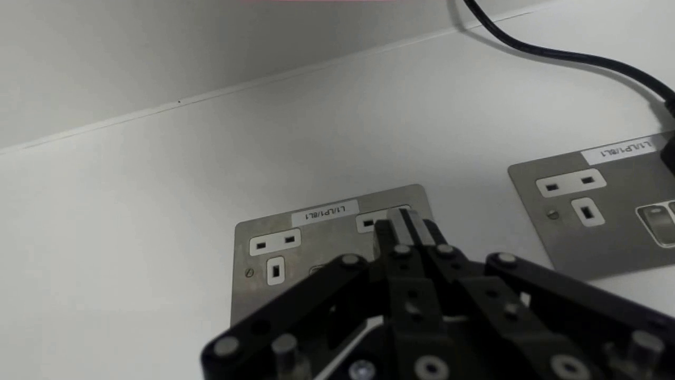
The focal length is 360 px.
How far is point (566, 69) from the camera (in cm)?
28.8
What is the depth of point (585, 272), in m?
0.21
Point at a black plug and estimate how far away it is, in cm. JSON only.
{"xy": [668, 152], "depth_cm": 22.7}
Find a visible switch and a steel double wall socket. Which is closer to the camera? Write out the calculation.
Visible switch: at (659, 224), depth ≈ 21.1 cm
Steel double wall socket: at (329, 235), depth ≈ 25.6 cm
Depths: 21.1 < 25.6
Answer: visible switch
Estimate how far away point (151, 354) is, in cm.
24.1
